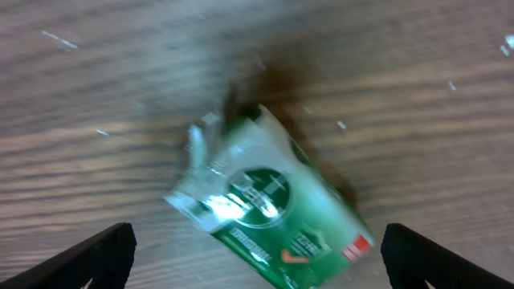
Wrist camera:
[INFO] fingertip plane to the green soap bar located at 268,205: 1.3cm
